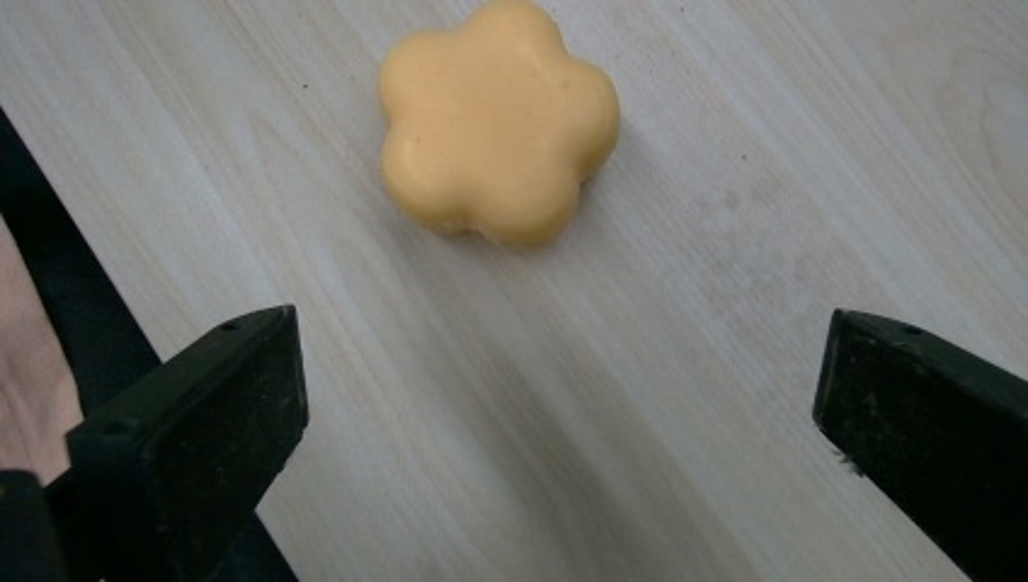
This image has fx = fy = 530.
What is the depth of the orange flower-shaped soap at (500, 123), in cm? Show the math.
True span ≈ 6.0 cm
Edges: (386, 123), (619, 123)
Apparent span = 619 - 386 = 233 px
Distance from the camera = focal length * true span / apparent span = 530 * 6.0 / 233 = 13.6 cm
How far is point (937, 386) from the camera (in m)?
0.067
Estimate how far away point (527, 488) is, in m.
0.155
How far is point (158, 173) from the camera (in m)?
0.170
